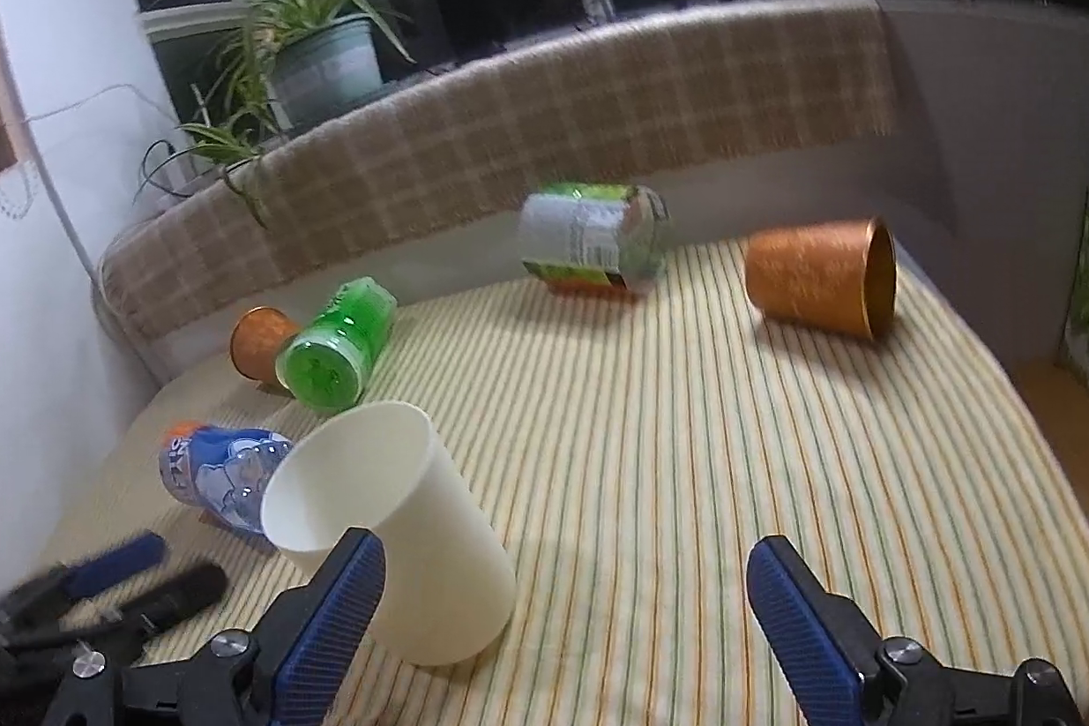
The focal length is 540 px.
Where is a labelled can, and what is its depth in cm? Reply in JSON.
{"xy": [583, 236], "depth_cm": 37.4}
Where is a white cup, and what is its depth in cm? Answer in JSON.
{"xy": [377, 467], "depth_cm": 21.0}
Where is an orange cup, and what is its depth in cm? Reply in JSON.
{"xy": [828, 277], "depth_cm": 27.2}
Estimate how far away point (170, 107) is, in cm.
65.1
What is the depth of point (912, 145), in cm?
38.7
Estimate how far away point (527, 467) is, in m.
0.293
